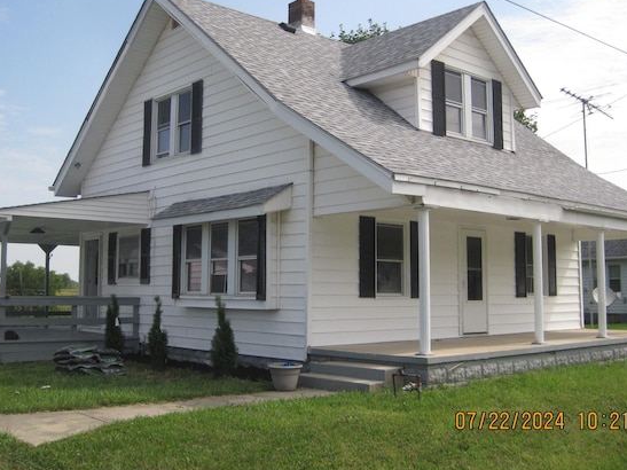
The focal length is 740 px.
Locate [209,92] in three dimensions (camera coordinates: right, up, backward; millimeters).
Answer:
(-1999, 2736, -14060)

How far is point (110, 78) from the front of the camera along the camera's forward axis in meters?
16.0

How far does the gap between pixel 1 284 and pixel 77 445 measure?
778cm

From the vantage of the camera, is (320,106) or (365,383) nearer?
(365,383)

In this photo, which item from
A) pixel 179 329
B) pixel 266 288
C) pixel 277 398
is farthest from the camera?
pixel 179 329

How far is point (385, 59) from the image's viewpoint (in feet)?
45.6

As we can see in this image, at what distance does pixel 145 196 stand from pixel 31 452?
29.5 ft

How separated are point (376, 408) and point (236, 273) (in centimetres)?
474

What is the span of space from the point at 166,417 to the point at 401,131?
6564 millimetres

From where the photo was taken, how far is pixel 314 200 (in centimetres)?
1146

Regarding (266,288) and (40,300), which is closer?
(266,288)

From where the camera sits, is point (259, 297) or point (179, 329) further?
point (179, 329)

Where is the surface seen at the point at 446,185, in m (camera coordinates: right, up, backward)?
(1.86, 0.70, -10.28)

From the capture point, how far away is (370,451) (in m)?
6.95

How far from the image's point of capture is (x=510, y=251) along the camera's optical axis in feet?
49.9

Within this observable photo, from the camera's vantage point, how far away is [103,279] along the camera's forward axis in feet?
55.0

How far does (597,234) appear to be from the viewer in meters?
14.9

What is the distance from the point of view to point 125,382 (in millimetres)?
11511

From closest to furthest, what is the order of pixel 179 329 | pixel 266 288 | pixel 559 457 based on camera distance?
pixel 559 457 < pixel 266 288 < pixel 179 329

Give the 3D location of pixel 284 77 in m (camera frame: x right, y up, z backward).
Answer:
(-0.50, 2.78, -12.91)

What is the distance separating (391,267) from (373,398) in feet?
12.9

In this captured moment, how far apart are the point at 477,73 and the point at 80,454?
420 inches

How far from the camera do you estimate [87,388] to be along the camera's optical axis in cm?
1066
